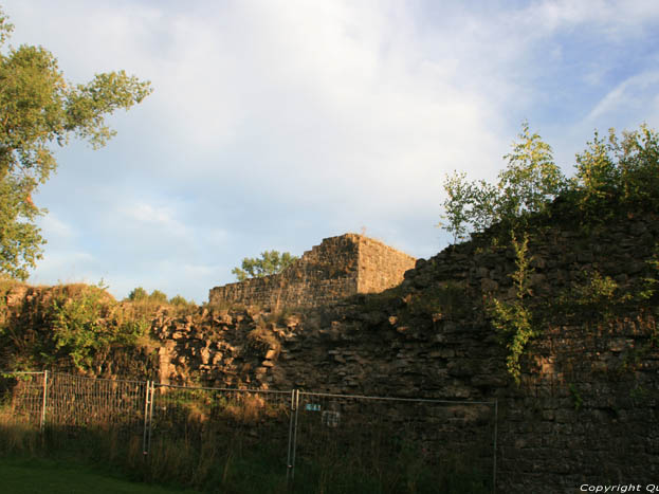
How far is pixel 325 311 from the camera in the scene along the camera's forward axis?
10814 mm

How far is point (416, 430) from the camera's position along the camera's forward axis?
26.1ft

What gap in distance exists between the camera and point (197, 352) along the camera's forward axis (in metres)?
12.1

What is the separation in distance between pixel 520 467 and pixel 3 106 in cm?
1663

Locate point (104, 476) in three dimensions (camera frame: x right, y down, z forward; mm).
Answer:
(-3554, 3622, 8212)

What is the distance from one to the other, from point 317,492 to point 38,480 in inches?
160

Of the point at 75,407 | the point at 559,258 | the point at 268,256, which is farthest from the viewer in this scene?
the point at 268,256

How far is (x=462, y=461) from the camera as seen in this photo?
7198mm

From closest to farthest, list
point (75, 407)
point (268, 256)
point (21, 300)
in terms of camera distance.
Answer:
point (75, 407)
point (21, 300)
point (268, 256)

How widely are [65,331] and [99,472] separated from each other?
591cm

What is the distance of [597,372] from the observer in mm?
6812

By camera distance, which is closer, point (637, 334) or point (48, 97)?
point (637, 334)

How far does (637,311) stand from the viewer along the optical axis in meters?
6.83

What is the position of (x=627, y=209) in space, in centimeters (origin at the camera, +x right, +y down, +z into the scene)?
(455, -56, 784)

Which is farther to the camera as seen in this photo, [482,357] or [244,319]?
[244,319]

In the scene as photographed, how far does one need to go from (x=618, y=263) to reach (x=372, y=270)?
10.8m

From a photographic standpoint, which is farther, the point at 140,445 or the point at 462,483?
the point at 140,445

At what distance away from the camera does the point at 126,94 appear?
19.0 meters

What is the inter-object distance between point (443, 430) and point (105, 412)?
6416 millimetres

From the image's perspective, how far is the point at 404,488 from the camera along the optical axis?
6.99 m

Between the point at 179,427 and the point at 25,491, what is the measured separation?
332cm

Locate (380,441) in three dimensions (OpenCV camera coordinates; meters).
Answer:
(0.78, 3.00, 7.97)

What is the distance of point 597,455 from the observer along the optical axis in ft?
21.2
